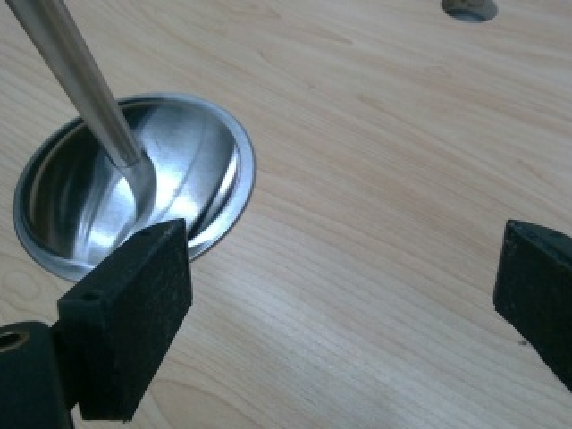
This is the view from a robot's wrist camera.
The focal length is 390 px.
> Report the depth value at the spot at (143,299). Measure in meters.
0.077 m.
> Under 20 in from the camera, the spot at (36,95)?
Yes.
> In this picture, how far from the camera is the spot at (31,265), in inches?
8.8 in.
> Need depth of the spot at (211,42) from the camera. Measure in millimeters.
325 mm.
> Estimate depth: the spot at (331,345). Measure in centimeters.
18.9 cm.
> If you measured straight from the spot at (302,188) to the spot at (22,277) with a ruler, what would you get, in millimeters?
164 mm.
